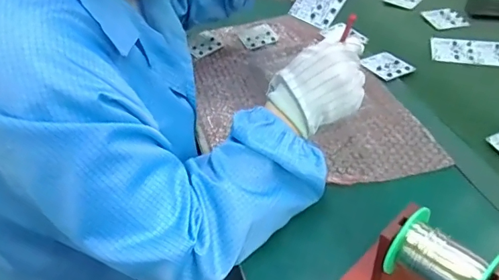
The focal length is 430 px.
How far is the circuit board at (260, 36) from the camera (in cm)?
83.2
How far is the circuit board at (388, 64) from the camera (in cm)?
73.2
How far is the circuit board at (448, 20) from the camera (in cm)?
86.7
